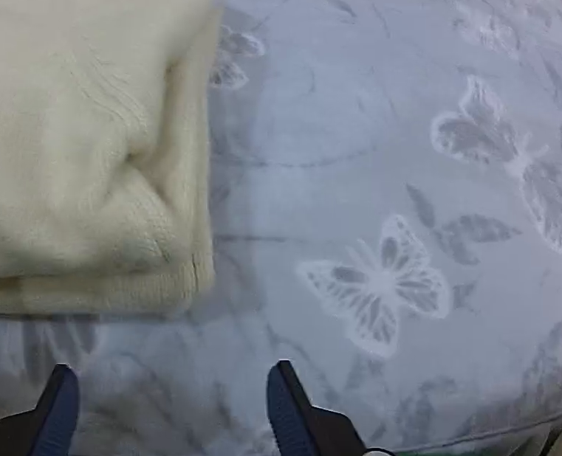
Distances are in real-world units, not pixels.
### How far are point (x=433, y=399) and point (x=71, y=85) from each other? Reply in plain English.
Straight-line distance, point (x=433, y=399) to point (x=71, y=85): 206 millimetres.

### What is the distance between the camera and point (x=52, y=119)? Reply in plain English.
The camera's distance to point (x=52, y=119) comes out to 153 millimetres.

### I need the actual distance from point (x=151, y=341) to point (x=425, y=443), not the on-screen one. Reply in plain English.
The distance from point (x=151, y=341) to point (x=425, y=443) is 132 millimetres.

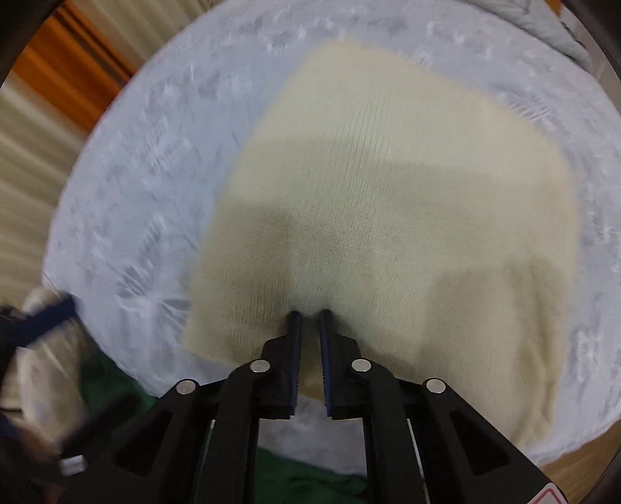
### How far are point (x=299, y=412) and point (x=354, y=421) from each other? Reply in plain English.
Straight-line distance, point (x=299, y=412) to point (x=354, y=421): 42 millimetres.

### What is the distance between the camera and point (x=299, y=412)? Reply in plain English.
The camera's distance to point (x=299, y=412) comes out to 156 millimetres.

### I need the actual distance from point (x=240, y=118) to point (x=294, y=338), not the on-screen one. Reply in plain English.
The distance from point (x=240, y=118) to point (x=294, y=338) is 245 millimetres.

